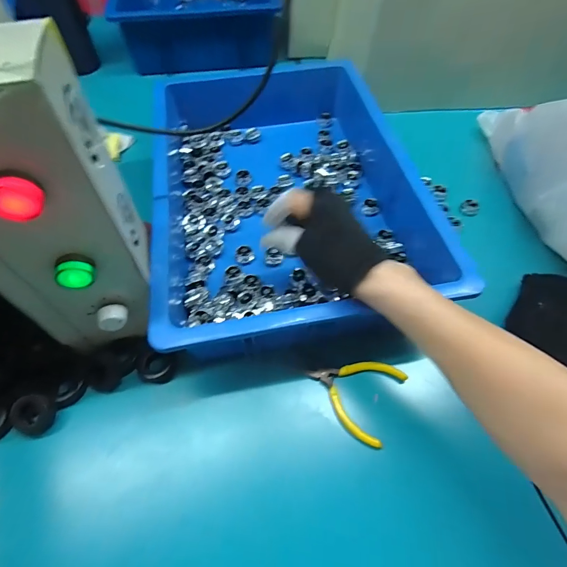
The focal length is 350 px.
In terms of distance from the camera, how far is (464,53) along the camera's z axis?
700 mm

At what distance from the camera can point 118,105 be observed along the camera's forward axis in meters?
0.644

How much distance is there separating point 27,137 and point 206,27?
63.2cm

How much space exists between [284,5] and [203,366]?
68.7 cm

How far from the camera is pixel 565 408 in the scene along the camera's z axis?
0.744 feet

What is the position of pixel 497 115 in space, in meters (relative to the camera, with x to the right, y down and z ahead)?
(0.356, -0.280, 0.588)

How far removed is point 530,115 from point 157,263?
0.544 metres

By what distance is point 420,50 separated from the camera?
74.5 centimetres

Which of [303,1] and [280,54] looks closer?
[303,1]

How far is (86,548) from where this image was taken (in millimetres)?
412

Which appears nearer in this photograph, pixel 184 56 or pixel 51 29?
pixel 51 29

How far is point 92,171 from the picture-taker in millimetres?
242

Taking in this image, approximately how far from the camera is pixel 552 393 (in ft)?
0.754

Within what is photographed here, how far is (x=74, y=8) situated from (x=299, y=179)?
53.8 centimetres

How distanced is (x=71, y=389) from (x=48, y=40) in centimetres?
30.7

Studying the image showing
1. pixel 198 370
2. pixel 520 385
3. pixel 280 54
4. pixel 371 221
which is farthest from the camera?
pixel 280 54

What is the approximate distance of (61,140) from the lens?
20.8 cm

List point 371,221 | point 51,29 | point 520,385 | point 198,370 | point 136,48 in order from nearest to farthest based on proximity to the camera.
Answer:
point 51,29
point 520,385
point 198,370
point 371,221
point 136,48

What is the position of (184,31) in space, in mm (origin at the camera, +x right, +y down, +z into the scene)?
(-189, -482, 677)

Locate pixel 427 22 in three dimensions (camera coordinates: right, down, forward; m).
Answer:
(0.291, -0.529, 0.716)

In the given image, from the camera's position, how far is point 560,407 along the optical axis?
22.8 cm

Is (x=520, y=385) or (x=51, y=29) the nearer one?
(x=51, y=29)

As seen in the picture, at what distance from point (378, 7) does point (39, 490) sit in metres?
0.944
